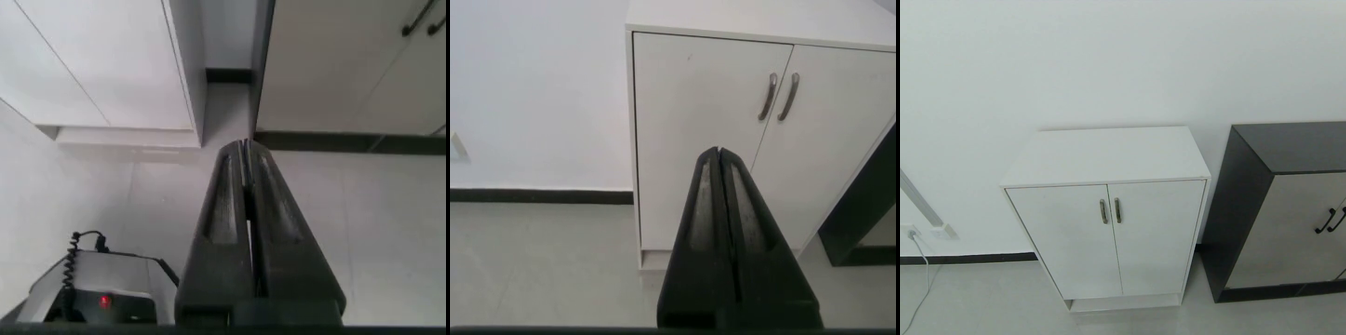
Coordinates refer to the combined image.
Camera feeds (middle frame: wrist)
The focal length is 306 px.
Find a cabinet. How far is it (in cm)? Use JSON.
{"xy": [771, 130], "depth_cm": 66.0}
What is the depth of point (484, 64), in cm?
84.0
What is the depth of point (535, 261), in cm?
108.8
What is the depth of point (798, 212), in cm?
89.9
